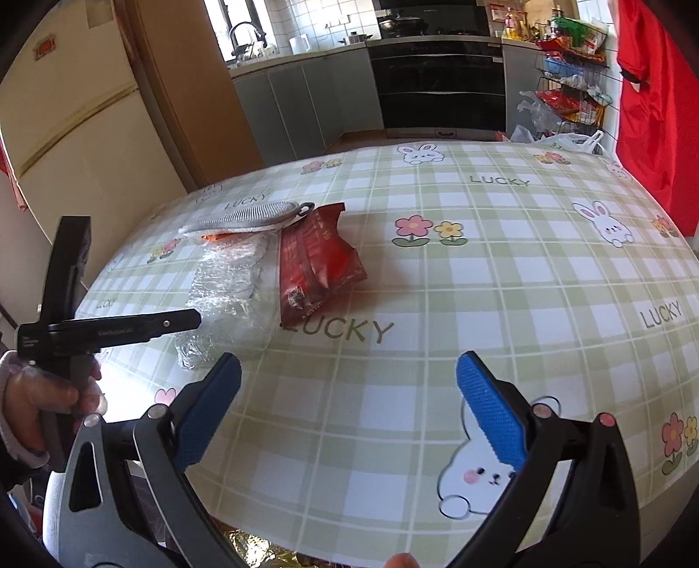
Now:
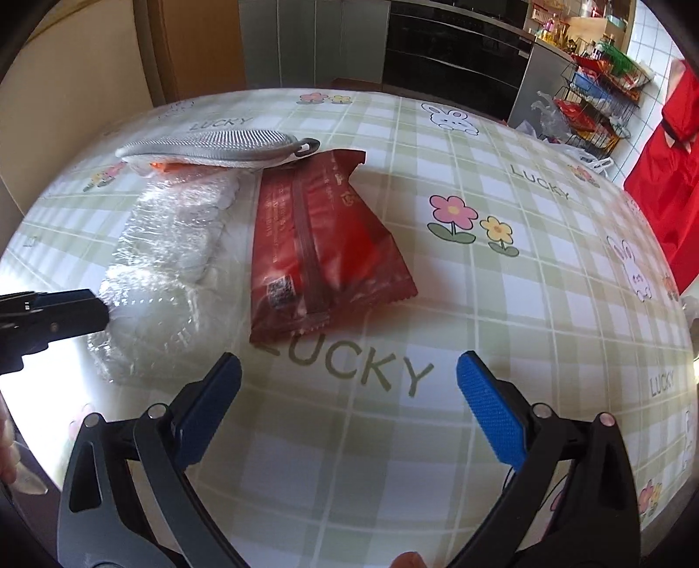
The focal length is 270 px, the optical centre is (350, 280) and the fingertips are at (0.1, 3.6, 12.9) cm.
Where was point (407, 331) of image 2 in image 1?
[375, 306]
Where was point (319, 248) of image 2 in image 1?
[314, 267]
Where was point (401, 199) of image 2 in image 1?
[375, 228]
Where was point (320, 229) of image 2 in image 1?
[313, 256]
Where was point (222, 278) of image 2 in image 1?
[263, 295]
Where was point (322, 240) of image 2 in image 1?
[315, 262]
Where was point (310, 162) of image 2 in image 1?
[306, 218]
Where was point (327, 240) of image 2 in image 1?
[318, 261]
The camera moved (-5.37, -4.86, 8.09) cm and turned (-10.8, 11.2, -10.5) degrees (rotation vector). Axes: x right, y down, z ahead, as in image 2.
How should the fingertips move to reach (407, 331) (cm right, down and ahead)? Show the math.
Same point in image 1: (375, 306)
Lens distortion: small
Without the rotation = (375, 306) rotated by (10.8, -11.2, 10.5) degrees = (322, 254)
Parallax in x = 322 − 407 = -85 px
Pixels from centre = 322 − 350 = -28 px
Depth = (focal length × move right − pixels from centre × move ahead) / parallax = (270 × (-5.37) − (-28) × 8.09) / (-85) = (-1449.9 − (-226.52)) / (-85) = -1223.38 / (-85) = 14.4 cm
Right of the camera = (x − centre x) × depth / focal length = (407 − 350) × 14.4 / 270 = 3.0 cm
Down from the camera = (y − centre y) × depth / focal length = (331 − 280) × 14.4 / 270 = 2.7 cm
Offset = (right, down, depth) − fingertips = (3.0, 2.7, 14.4) − (0.1, 3.6, 12.9) = (2.9, -0.9, 1.5) cm
Would closing now pinch that exact spot? no
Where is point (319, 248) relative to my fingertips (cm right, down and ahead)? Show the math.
Same point in image 1: (314, 267)
Lens distortion: small
Without the rotation = (314, 267) rotated by (10.8, -11.2, 10.5) degrees = (264, 201)
Parallax in x = 264 − 319 = -55 px
Pixels from centre = 264 − 350 = -86 px
Depth = (focal length × move right − pixels from centre × move ahead) / parallax = (270 × (-5.37) − (-86) × 8.09) / (-55) = (-1449.9 − (-695.74)) / (-55) = -754.16 / (-55) = 13.7 cm
Right of the camera = (x − centre x) × depth / focal length = (319 − 350) × 13.7 / 270 = -1.6 cm
Down from the camera = (y − centre y) × depth / focal length = (248 − 280) × 13.7 / 270 = -1.6 cm
Offset = (right, down, depth) − fingertips = (-1.6, -1.6, 13.7) − (0.1, 3.6, 12.9) = (-1.7, -5.2, 0.8) cm
Would closing now pinch that exact spot? no
